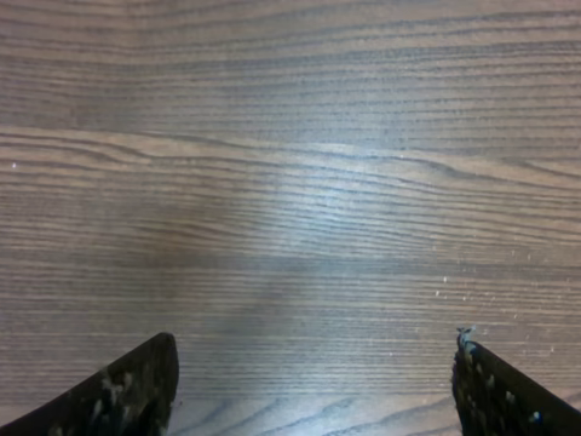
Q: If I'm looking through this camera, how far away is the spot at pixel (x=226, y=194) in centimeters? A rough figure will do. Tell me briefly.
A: Estimated at 25 cm.
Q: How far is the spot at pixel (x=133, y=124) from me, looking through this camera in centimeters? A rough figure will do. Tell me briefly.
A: Depth: 24 cm.
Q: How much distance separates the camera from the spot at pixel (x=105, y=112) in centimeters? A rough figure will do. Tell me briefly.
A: Estimated at 24 cm.
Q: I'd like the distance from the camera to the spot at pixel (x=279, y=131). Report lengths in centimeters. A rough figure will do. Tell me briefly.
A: Approximately 25 cm.
